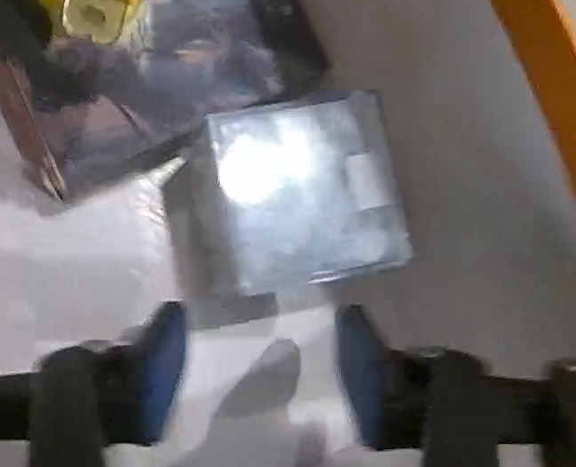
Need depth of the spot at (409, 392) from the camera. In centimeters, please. Looking through the camera, the spot at (409, 392) is about 9.5cm away.
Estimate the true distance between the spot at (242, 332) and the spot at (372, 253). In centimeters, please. The 3D distance between the spot at (242, 332) and the spot at (372, 253) comes to 5.2cm.
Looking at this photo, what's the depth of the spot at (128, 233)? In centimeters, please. The z-distance from the camera to the spot at (128, 233) is 19.0cm.
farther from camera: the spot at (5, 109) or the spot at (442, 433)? Of the pair the spot at (5, 109) and the spot at (442, 433), the one farther out is the spot at (5, 109).
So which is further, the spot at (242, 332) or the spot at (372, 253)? Between the spot at (242, 332) and the spot at (372, 253), the object deeper in the scene is the spot at (242, 332).
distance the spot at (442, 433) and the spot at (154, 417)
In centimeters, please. Straight-line distance, the spot at (442, 433) to the spot at (154, 417): 4.4cm.
